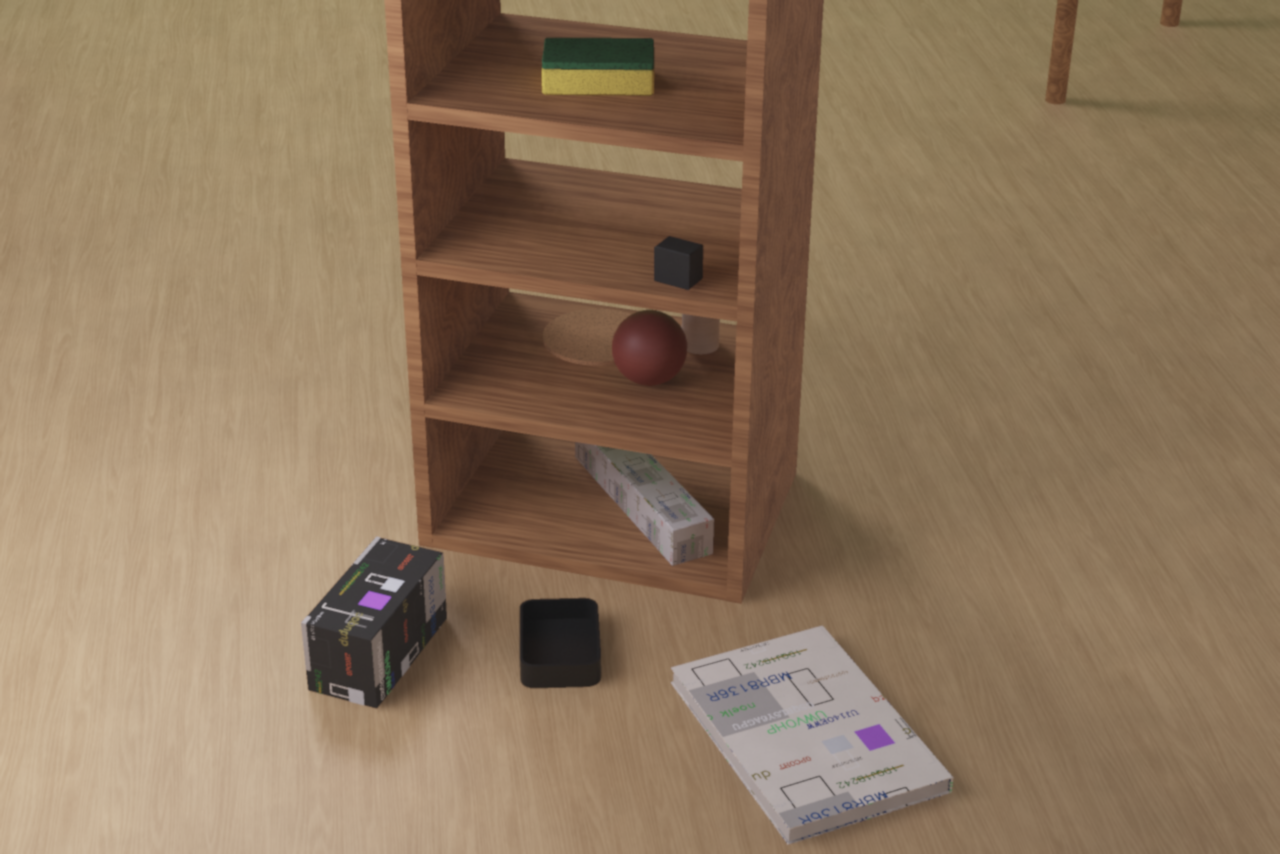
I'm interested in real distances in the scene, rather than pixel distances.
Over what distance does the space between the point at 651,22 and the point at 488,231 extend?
53.26 inches

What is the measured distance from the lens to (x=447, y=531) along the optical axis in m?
1.796

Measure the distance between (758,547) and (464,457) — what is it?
11.47 inches

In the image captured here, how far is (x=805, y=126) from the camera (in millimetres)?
1669

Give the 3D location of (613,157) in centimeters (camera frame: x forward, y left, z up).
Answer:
(254.0, 3.4, 34.6)

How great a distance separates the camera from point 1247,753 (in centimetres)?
156.5

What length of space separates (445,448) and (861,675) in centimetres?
43.6

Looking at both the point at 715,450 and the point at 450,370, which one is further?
the point at 450,370

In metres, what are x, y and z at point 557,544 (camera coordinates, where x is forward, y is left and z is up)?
(1.780, 0.074, -0.106)

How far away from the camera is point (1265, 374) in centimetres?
207.7

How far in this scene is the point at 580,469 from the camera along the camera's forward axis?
6.187 feet

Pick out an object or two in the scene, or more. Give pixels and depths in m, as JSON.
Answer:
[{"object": "ball", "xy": [649, 347], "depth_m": 1.703}]

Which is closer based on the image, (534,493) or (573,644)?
(573,644)

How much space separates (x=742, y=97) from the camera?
158.7 cm

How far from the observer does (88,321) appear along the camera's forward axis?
215.7 cm

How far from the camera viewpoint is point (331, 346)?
211.3 cm

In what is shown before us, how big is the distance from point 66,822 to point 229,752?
0.135 meters

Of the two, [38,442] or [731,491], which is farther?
[38,442]
